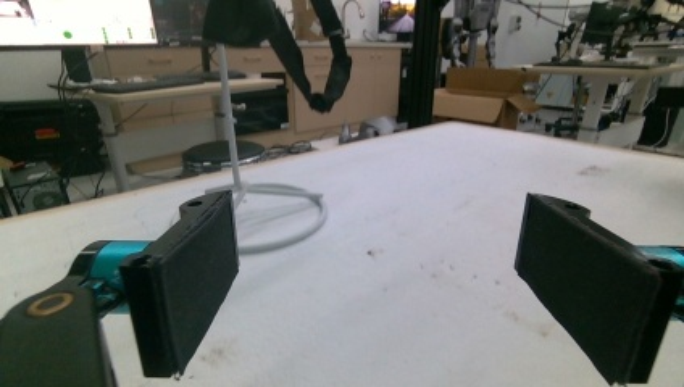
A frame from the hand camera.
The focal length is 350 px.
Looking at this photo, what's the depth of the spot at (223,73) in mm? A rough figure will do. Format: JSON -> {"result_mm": 276}
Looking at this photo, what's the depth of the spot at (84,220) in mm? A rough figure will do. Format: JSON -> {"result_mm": 316}
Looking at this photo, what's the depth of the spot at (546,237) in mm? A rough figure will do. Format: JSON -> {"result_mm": 88}
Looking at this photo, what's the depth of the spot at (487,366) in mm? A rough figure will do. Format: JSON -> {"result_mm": 168}
